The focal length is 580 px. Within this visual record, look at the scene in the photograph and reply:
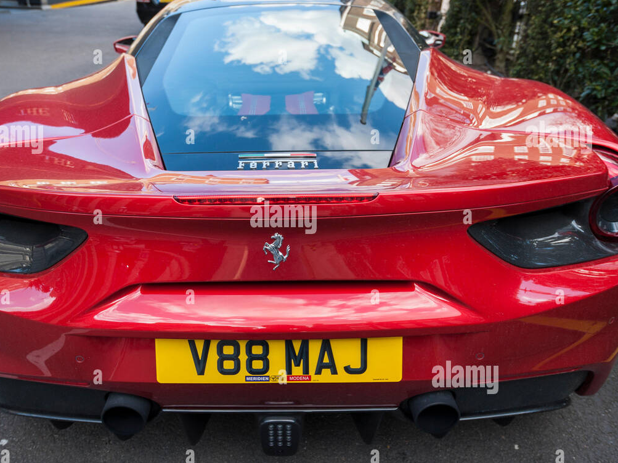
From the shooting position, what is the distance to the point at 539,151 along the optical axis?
1.63 m

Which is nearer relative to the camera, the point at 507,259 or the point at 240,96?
the point at 507,259

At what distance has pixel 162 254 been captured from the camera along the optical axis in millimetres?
1456

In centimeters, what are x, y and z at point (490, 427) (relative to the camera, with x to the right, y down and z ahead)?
(68, 73, 218)

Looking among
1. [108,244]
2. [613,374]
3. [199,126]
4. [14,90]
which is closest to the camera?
[108,244]

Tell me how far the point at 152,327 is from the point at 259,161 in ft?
1.96

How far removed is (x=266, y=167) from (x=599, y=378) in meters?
1.16

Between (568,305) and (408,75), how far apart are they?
1.09 metres

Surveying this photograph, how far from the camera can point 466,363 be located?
1.55 meters

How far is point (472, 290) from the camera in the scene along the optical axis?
151 centimetres

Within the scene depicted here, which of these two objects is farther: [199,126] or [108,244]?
[199,126]

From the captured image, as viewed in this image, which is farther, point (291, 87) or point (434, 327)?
point (291, 87)

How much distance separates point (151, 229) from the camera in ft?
4.67

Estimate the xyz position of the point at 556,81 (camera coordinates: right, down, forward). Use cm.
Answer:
(230, -139, 556)

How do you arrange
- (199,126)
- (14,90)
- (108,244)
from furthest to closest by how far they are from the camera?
(14,90), (199,126), (108,244)

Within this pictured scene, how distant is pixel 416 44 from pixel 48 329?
191 cm

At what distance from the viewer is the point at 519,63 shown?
6.41 metres

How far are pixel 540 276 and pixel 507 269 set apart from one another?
0.32ft

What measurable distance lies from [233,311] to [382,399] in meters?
0.49

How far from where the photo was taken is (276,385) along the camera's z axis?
1.53 meters

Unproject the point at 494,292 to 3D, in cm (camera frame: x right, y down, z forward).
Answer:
(48, 16, 152)

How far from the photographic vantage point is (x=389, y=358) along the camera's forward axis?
1.52m

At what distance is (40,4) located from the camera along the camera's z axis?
20.7 m
